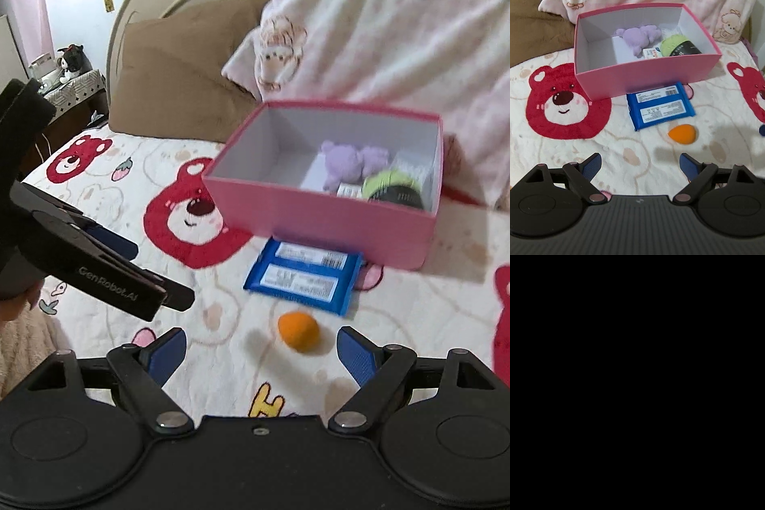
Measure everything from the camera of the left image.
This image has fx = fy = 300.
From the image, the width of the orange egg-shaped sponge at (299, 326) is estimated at 5 centimetres.
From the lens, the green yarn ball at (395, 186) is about 32 centimetres away.
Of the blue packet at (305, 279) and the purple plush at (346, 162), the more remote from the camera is the purple plush.
